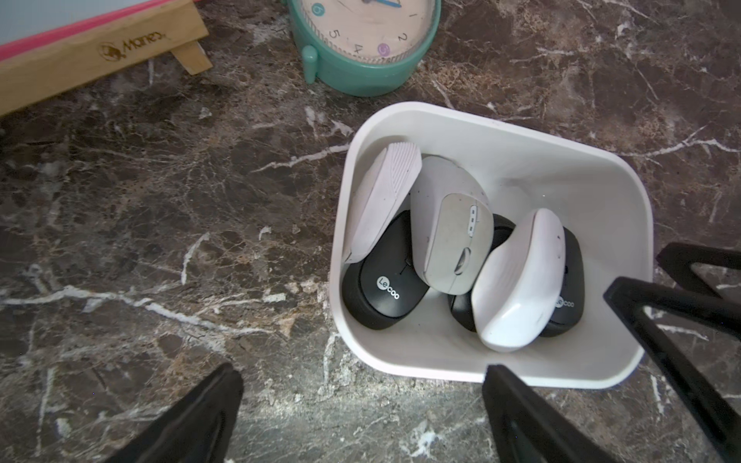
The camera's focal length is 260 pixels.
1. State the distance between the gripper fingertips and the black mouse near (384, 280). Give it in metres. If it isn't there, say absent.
about 0.100m
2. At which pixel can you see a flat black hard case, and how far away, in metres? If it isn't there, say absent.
absent
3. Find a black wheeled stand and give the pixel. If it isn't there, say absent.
absent
